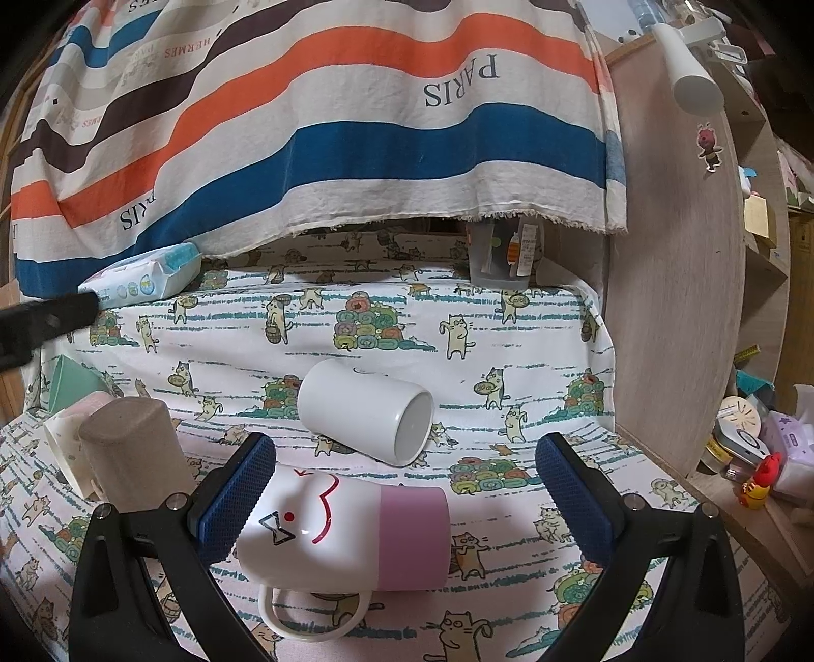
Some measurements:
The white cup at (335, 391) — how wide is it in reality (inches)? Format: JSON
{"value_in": 2.9}

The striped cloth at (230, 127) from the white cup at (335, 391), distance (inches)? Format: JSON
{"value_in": 14.1}

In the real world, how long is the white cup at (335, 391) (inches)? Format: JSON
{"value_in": 5.2}

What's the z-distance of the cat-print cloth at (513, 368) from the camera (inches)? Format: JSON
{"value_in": 14.4}

